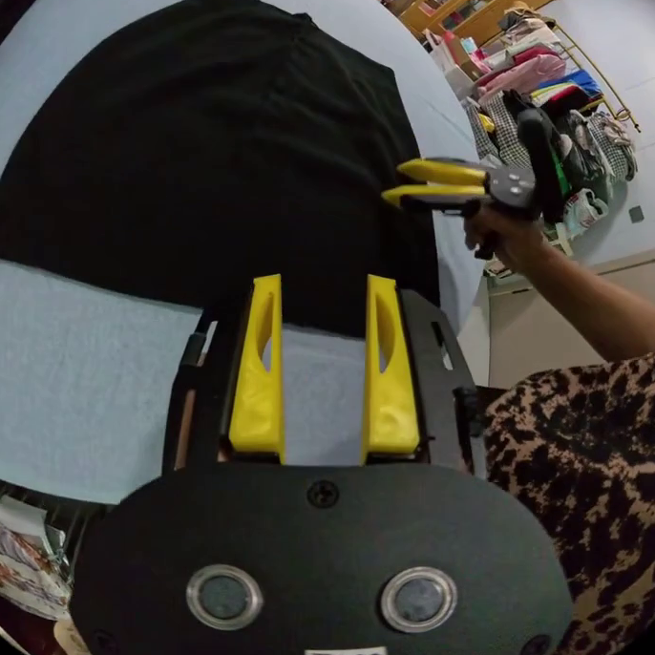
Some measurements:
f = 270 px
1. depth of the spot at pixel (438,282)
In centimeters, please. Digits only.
41.2
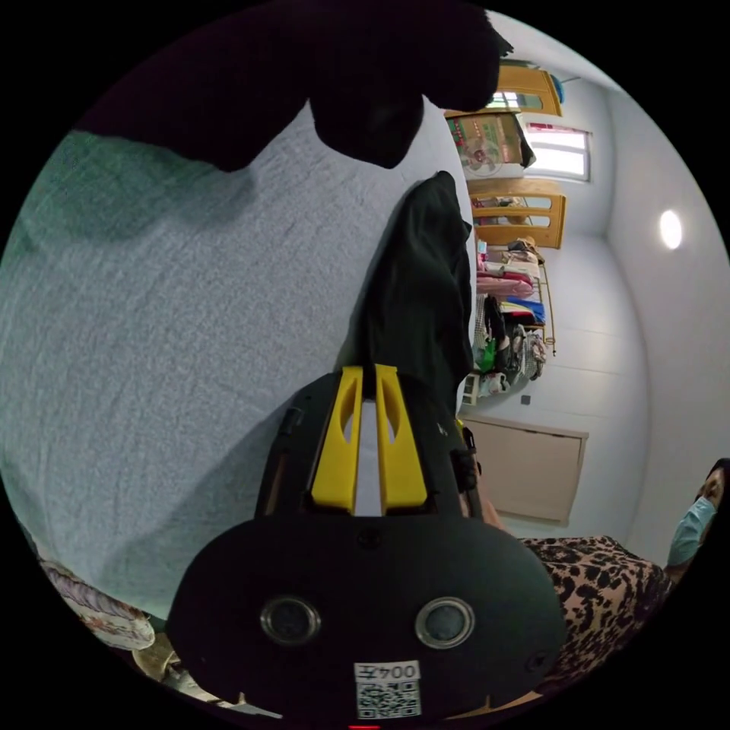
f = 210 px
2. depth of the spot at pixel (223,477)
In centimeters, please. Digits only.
9.6
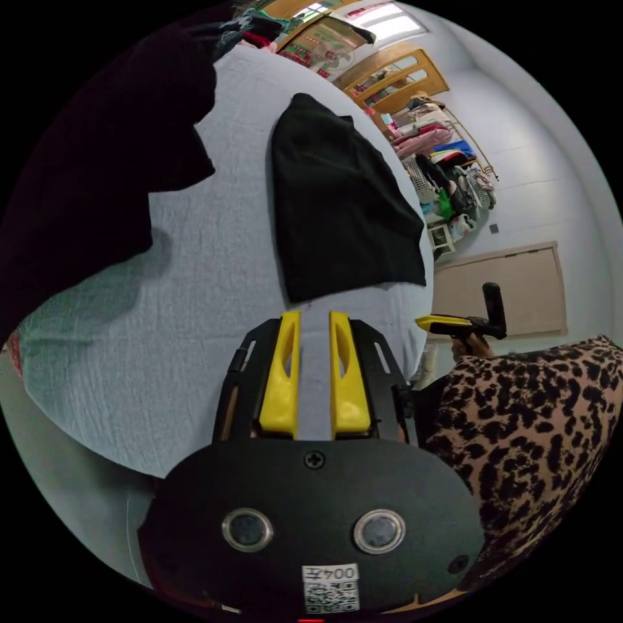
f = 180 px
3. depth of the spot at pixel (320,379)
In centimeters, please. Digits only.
24.0
